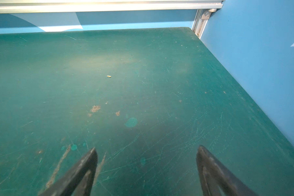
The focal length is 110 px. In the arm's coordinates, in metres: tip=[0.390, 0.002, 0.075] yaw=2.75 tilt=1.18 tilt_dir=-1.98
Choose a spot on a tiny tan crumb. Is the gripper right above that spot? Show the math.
Tiny tan crumb: pixel (108, 76)
Where the gripper would land: (141, 166)
Offset right in the image ≈ -0.070 m
Offset up in the image ≈ 0.154 m
Image right, in the arm's axes = (cos(yaw), sin(yaw)) = (cos(2.75), sin(2.75)) = (-0.924, 0.382)
Image up, in the arm's axes = (-sin(yaw), cos(yaw)) = (-0.382, -0.924)
Move = offset right * image right + offset up * image up = -0.070 * (-0.924, 0.382) + 0.154 * (-0.382, -0.924) = (0.006, -0.169) m
Target = tip + move = (0.390, 0.002) + (0.006, -0.169) = (0.396, -0.167) m
Length of the move = sqrt(0.006^2 + (-0.169)^2) = 0.169 m
Lined up (within 0.02 m)? 0.169 >= 0.02, so no
